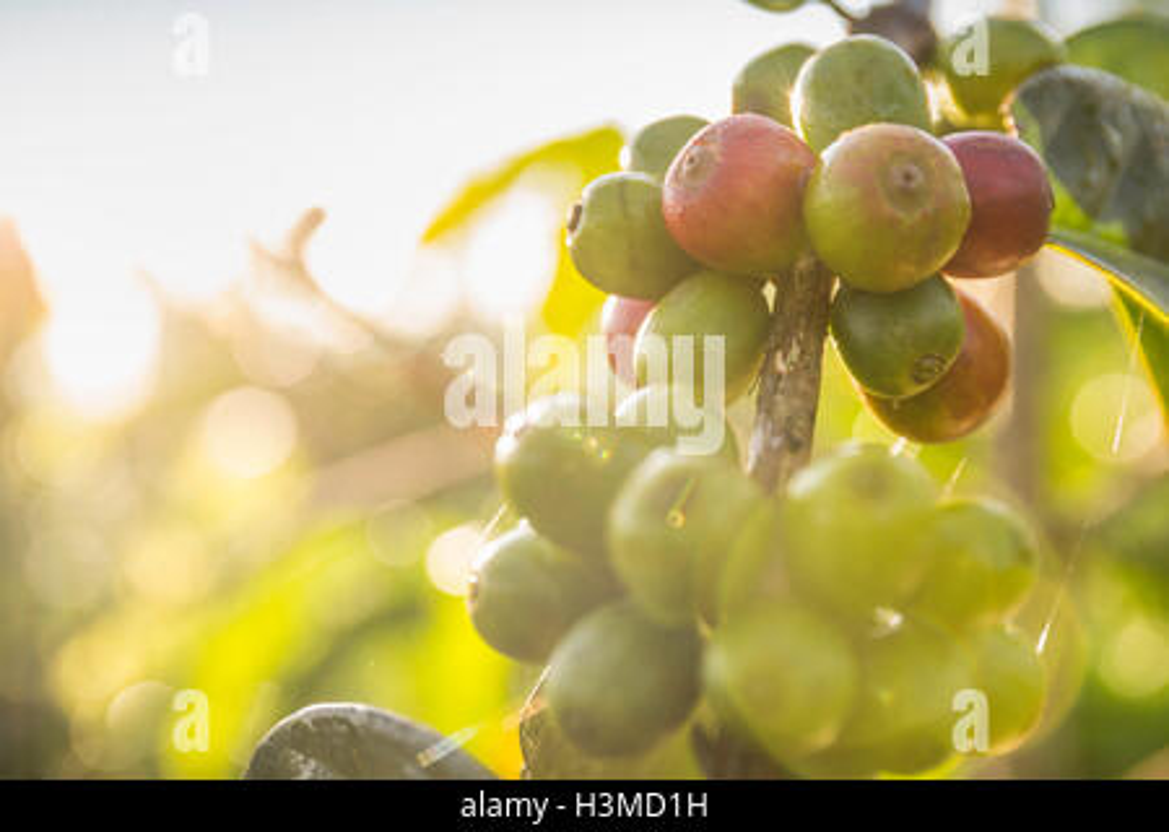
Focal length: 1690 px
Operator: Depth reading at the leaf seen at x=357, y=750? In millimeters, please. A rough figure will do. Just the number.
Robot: 150
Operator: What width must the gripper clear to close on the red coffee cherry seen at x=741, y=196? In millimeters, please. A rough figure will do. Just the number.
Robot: 13
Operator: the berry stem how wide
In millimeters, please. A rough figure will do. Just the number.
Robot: 6
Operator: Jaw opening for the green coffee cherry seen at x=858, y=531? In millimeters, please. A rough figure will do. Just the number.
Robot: 14
